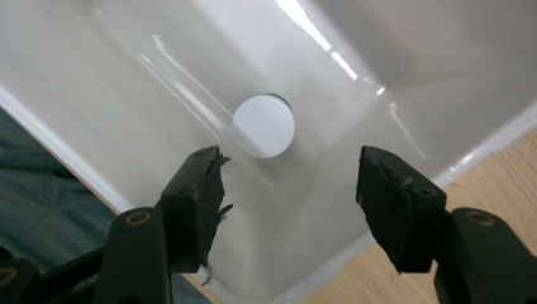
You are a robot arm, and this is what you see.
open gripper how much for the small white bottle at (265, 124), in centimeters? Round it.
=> 4 centimeters
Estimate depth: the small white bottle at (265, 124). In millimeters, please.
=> 173 millimeters
